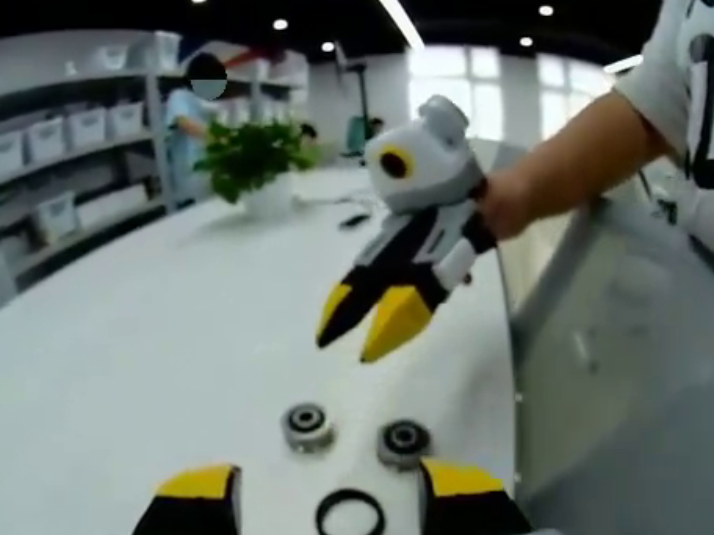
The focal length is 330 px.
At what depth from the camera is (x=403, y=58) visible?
15.017ft

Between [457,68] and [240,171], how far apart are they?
4.940m

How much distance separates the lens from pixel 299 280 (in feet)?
1.716

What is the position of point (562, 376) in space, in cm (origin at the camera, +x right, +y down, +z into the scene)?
(20.6, 9.8, 27.0)

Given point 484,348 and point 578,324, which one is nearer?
point 578,324

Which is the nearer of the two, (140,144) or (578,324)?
(578,324)

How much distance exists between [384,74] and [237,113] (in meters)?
2.830

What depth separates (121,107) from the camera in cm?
169.6

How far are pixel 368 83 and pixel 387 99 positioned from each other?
0.420 metres

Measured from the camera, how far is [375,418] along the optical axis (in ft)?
0.850

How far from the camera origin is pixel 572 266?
1.047 feet

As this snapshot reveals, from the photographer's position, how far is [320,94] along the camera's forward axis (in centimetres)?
488.0

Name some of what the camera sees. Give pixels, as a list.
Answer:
- ring (351,518)

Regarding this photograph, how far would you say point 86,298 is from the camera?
0.535 m

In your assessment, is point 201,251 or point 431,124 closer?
point 431,124

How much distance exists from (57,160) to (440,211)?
7.413 feet

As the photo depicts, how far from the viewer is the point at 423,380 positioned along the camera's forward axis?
11.81 inches

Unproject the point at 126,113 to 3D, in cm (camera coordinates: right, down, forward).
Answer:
(-155.9, -116.3, 175.0)
